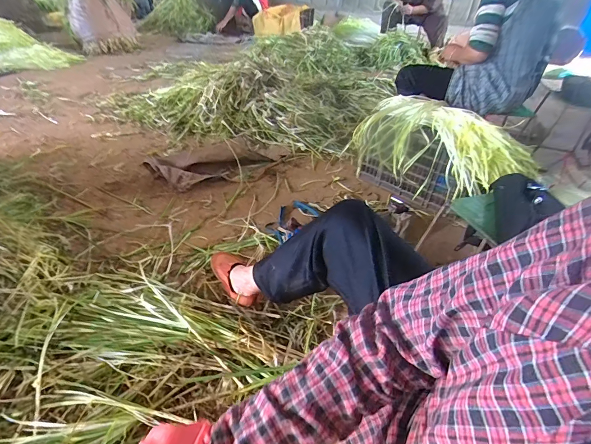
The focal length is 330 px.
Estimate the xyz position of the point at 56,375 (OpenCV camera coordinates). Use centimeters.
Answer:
(-49.9, 32.1, 69.9)

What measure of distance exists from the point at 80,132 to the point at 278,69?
1034 millimetres

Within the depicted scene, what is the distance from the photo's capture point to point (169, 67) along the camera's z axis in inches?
98.70

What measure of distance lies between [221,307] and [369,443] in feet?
1.622

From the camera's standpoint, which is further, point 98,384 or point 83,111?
point 83,111

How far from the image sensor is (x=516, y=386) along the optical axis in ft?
0.652

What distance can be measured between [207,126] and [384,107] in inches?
34.22

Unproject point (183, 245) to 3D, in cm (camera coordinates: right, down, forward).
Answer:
(-35.5, 7.4, 106.2)

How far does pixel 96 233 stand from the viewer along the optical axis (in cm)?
107.8

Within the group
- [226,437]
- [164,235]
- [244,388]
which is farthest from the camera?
[164,235]

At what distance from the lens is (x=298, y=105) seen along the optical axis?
1758 mm

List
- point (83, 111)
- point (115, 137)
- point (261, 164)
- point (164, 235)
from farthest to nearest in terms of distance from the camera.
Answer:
point (83, 111) → point (115, 137) → point (261, 164) → point (164, 235)

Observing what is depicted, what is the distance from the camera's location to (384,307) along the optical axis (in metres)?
0.366

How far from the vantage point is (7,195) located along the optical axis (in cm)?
118.1

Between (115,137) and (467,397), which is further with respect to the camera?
(115,137)

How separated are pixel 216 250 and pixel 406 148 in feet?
2.530

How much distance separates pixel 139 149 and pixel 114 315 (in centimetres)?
96.0

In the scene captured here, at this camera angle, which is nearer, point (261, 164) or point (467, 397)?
point (467, 397)

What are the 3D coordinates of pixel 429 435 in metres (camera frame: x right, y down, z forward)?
(0.101, 0.161, 0.253)

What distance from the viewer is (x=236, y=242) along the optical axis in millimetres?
1095

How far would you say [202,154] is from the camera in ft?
4.408

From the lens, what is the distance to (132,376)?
72.2 centimetres

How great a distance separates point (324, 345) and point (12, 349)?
0.732 meters
